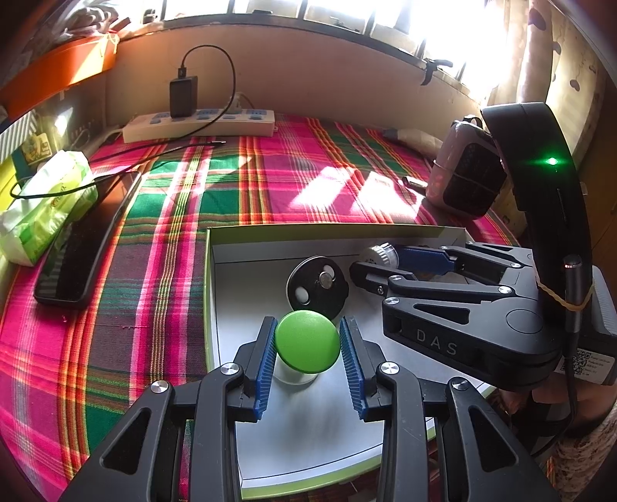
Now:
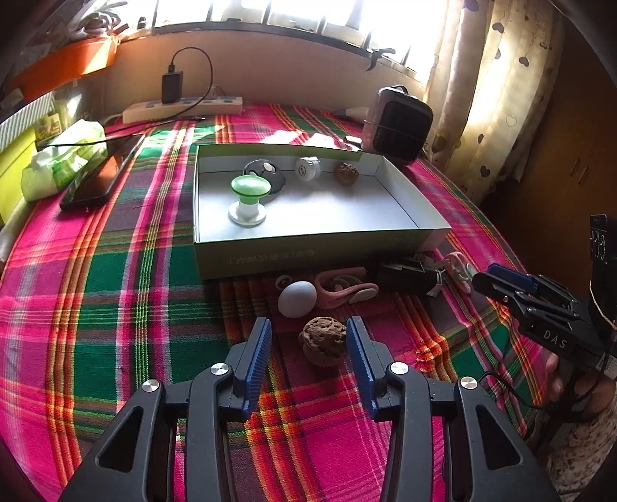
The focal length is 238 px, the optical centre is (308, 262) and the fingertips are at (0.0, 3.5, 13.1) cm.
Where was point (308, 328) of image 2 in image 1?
out of view
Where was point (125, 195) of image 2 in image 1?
[110, 295]
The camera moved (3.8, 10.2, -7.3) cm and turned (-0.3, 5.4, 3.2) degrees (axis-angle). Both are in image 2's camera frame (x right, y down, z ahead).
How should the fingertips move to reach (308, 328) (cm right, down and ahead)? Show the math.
Match in image 1: out of view, so can't triangulate
Depth ≈ 12.7 cm
Right of the camera = (x − centre x) × depth ÷ focal length = (308 − 308) × 12.7 ÷ 238 = 0.0 cm
Down from the camera = (y − centre y) × depth ÷ focal length = (328 − 262) × 12.7 ÷ 238 = 3.5 cm
From the fingertips = (right, down, depth) − fingertips = (0.0, 3.5, 12.7) − (0.0, 3.5, 13.1) = (0.0, 0.0, -0.4) cm
Between the fingers? yes
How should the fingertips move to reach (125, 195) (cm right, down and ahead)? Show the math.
Match in image 1: (110, 295)
Lens distortion: too large to triangulate
Depth ≈ 18.7 cm
Right of the camera ≈ -19.2 cm
Down from the camera ≈ -7.1 cm
From the fingertips = (right, down, depth) − fingertips = (-19.2, -7.1, 18.7) − (0.0, 3.5, 13.1) = (-19.2, -10.6, 5.6) cm
Between the fingers? no
